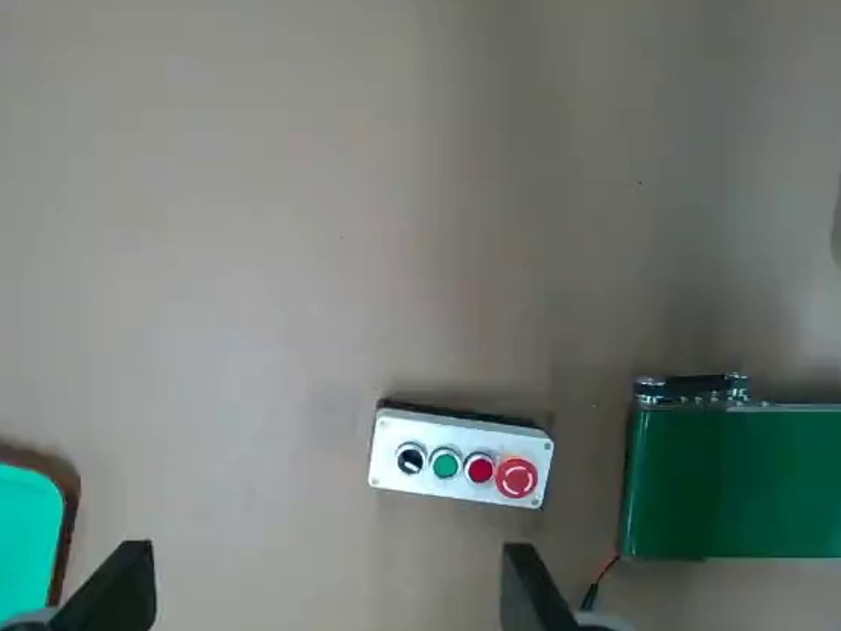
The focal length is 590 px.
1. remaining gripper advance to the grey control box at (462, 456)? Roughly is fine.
Around 40 cm to go.
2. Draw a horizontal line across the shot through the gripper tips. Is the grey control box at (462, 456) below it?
Nope.
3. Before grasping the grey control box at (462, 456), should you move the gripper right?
Yep
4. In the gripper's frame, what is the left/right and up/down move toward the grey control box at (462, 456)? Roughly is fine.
It's 9 cm to the right and 9 cm down in the gripper's frame.
